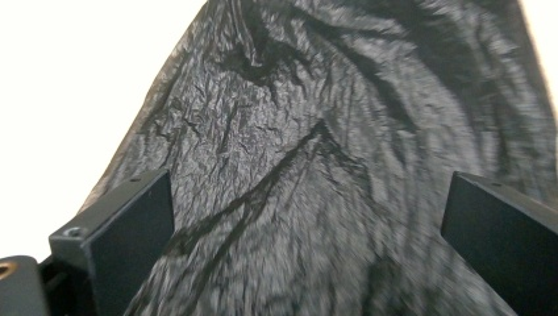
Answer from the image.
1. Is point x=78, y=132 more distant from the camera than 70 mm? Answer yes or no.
yes
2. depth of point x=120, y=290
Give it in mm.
64 mm
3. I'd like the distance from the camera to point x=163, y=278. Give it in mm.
117 mm
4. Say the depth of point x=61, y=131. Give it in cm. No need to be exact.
15 cm
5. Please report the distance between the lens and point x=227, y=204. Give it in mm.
133 mm
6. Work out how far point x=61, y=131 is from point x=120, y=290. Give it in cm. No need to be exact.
13 cm
